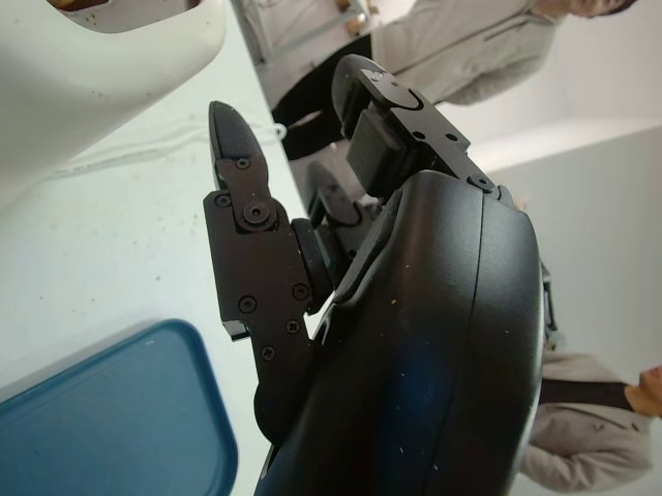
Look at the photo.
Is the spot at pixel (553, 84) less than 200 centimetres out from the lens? no
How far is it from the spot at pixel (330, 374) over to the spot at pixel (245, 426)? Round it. About 31 centimetres apart.
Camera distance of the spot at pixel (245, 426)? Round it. It's 32 centimetres away.
